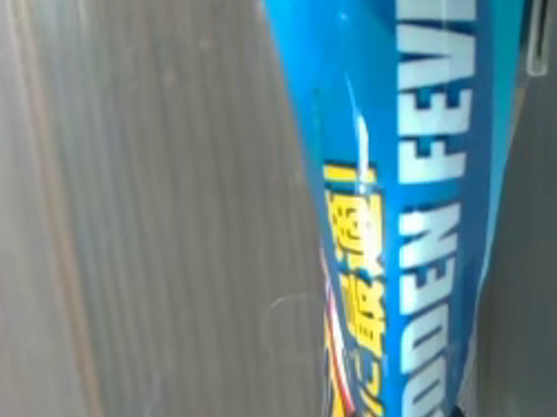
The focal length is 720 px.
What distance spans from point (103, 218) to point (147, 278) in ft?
0.063

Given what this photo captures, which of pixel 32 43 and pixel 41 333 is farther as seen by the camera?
pixel 41 333

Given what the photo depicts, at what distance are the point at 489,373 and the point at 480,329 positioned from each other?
16 mm

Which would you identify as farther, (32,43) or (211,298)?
(211,298)

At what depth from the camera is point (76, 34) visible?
0.574 feet

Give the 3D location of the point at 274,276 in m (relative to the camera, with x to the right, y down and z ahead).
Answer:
(0.000, 0.018, 0.197)

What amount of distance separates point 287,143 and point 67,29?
0.056 meters

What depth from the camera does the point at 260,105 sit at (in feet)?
0.595

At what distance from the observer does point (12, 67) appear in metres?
0.177

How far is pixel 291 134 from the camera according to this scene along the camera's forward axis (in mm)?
184

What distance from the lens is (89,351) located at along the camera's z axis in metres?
0.201

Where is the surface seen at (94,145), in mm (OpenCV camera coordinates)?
(-43, -15, 184)

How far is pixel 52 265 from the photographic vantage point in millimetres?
193

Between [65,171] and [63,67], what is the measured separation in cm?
2.5

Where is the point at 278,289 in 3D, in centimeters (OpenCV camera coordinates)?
(0.1, 2.2, 19.8)

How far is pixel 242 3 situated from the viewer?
17.4 centimetres

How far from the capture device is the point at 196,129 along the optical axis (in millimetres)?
183

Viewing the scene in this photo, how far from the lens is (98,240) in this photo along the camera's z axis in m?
0.191

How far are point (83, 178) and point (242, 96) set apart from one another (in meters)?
0.044

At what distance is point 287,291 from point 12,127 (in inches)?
3.08
